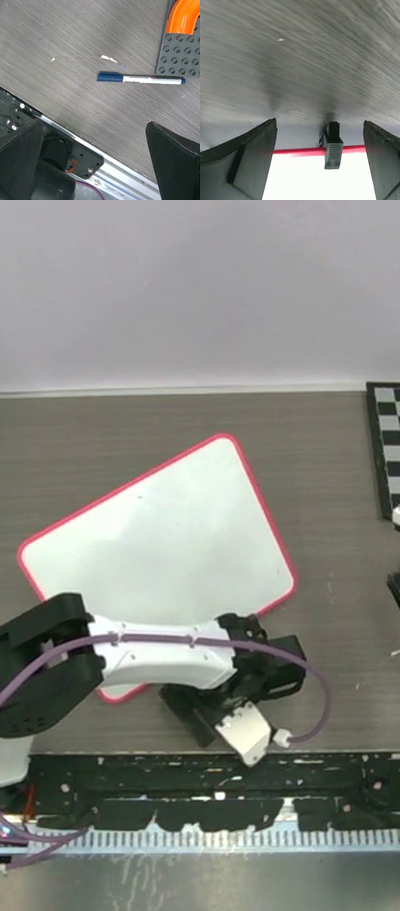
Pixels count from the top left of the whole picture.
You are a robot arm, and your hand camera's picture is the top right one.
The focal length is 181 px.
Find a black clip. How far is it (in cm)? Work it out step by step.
Pixel: (332, 146)
Edges: (328, 123), (335, 169)
Size in pixels = sqrt((335 - 328)^2 + (169 - 123)^2) = 47 px
Physical size: about 4.0 cm
Depth = focal length * physical size / size in pixels = 181 * 4.0 / 47 = 15.4 cm
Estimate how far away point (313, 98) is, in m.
0.127
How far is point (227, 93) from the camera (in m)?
0.116
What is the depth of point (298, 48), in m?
0.084
